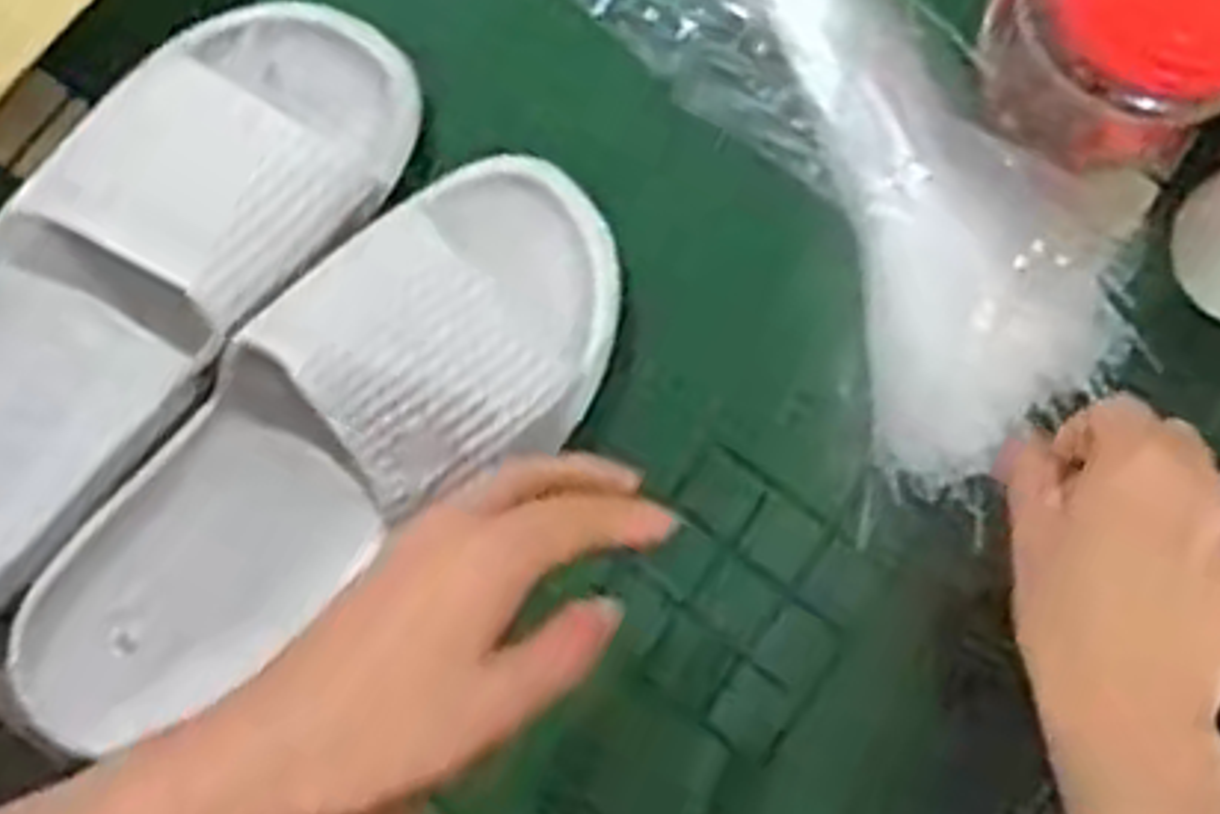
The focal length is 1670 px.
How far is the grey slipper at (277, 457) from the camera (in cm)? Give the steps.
Edges: (5, 675), (610, 227)
True size across the line of sight ≈ 27.5 cm
Apparent size = √((610 - 5)² + (675 - 227)²) = 753 px
Distance from the camera = focal length × true size / apparent size = 1670 × 27.5 / 753 = 61.0 cm
